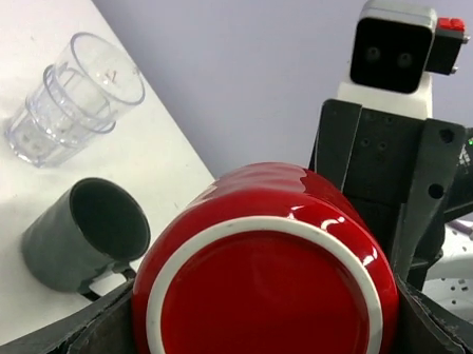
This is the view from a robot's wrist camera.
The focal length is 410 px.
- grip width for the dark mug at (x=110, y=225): 8.3 centimetres
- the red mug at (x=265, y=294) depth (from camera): 11.4 centimetres
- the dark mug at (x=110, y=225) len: 11.7 centimetres
